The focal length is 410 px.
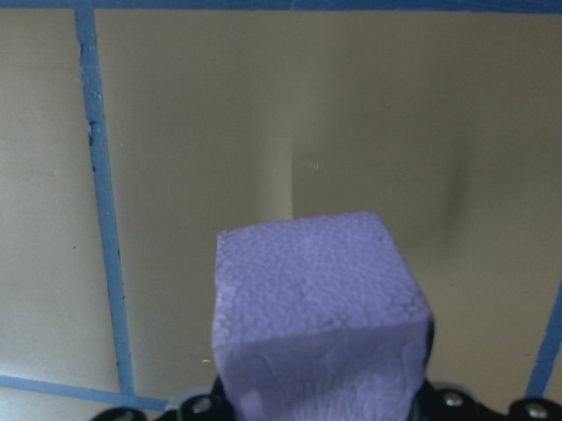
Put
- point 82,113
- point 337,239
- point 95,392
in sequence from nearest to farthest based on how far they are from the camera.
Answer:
point 337,239
point 82,113
point 95,392

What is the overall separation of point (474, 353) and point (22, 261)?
0.27 m

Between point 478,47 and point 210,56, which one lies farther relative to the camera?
point 210,56

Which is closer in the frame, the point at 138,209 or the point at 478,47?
the point at 478,47

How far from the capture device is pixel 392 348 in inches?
4.34

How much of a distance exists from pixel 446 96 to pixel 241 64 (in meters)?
0.09

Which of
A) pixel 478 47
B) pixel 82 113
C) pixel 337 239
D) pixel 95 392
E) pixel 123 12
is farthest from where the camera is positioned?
pixel 95 392

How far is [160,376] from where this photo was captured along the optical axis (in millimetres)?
271

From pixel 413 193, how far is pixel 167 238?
0.14 m

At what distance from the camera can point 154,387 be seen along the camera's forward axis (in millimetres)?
275

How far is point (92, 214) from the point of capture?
232 mm

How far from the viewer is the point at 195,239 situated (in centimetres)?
22.8

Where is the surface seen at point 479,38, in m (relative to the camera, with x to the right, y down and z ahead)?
(0.080, -0.071, 0.166)

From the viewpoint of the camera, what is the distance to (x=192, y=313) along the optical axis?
0.25 meters

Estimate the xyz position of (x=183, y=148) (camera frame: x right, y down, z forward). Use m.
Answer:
(-0.052, -0.032, 0.210)

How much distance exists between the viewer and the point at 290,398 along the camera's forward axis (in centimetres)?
11.4

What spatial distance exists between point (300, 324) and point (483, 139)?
0.13 metres

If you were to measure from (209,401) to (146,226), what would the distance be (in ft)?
0.45

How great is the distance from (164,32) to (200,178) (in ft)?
0.24

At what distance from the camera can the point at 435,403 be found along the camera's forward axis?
0.11 m

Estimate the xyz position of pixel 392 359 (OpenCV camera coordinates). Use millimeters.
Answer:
(30, 41, 111)

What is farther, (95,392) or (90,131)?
(95,392)

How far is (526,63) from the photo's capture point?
16.7 centimetres
